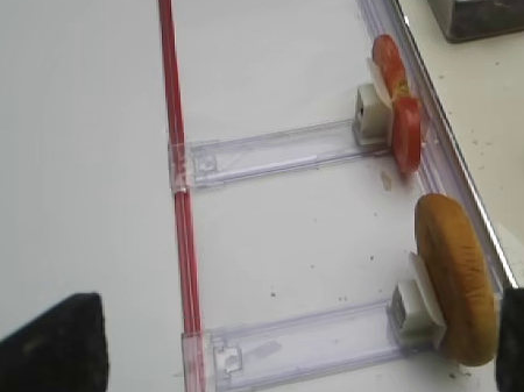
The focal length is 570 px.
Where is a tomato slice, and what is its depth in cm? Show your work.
Pixel: (410, 115)
Opposite edges: (407, 172), (412, 97)
Size in the image = √((412 - 407)² + (172 - 97)²) = 75 px
True size ≈ 4.6 cm
Depth = focal length × true size / size in the image = 570 × 4.6 / 75 = 35.0 cm
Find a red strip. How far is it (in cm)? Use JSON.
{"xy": [183, 205], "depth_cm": 38.5}
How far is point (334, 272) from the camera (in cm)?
35.2
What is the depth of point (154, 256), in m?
0.366
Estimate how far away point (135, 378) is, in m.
0.325
